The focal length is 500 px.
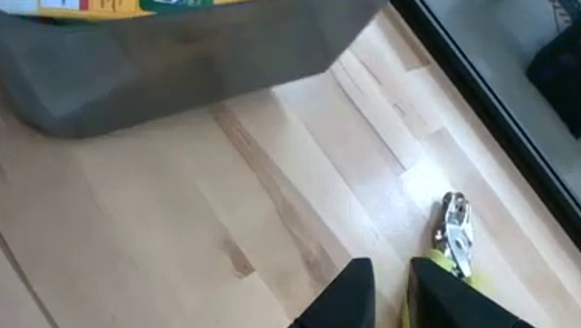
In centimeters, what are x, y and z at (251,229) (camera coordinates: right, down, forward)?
(-2.0, 3.4, 26.1)

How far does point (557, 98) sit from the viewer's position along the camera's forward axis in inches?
96.42

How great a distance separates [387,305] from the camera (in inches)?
10.81

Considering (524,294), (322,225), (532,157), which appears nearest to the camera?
(322,225)

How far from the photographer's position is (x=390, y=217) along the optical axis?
31.3 centimetres

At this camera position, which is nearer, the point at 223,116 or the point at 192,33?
the point at 192,33

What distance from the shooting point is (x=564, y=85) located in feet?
7.897

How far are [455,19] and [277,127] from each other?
2414 mm

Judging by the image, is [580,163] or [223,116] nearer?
[223,116]

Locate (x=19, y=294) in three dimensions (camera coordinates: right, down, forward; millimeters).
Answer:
(-101, 49, 199)

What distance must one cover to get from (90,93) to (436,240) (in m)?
0.214

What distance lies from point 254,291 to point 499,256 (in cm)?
19.6

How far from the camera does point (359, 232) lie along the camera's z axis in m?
0.294

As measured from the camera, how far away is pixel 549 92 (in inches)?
97.27

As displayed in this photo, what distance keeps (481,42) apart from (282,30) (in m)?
2.483

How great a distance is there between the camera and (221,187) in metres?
0.267

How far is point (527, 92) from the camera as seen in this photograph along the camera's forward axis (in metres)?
2.442

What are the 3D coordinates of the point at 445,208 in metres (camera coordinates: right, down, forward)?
(0.105, 0.030, 0.330)

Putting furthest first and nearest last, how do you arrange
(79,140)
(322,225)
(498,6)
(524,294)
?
(498,6) > (524,294) > (322,225) > (79,140)

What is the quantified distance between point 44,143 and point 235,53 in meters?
0.093

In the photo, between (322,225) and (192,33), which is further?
(322,225)

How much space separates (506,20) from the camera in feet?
9.074

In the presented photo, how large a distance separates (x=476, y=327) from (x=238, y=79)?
214 mm
